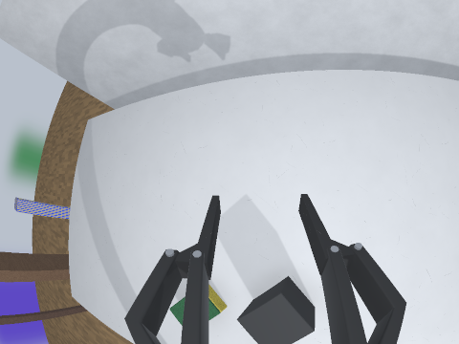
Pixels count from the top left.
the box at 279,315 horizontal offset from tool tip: right 0.027m
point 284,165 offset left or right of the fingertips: right 0.050m
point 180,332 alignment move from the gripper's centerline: left 0.147m, down 0.331m
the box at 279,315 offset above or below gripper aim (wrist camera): down 0.154m
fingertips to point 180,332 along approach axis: 0.005m
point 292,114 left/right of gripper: right
